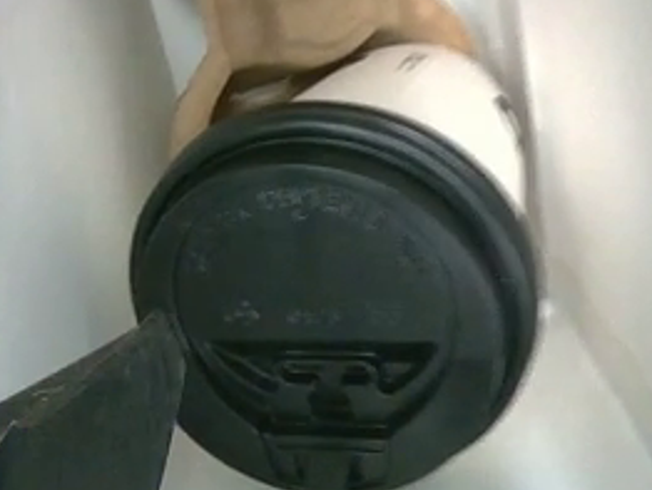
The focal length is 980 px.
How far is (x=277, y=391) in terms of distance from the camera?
0.700ft

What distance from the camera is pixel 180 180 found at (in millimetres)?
204

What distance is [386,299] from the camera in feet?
0.659

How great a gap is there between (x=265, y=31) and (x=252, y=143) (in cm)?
6.7

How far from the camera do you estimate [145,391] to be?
0.143 metres

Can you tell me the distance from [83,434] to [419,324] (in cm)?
9.2

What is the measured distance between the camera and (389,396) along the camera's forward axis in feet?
0.690

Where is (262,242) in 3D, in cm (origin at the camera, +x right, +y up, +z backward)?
(-1.2, 0.1, -19.9)

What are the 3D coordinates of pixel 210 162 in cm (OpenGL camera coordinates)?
(-2.2, 1.6, -20.1)

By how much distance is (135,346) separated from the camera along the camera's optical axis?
0.141 meters

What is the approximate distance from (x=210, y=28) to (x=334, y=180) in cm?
8.3

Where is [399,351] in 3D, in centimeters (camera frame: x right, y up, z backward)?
(1.6, -2.2, -20.5)

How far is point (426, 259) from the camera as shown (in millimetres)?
195

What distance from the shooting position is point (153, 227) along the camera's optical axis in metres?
0.205

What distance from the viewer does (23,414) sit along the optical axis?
11.4 cm
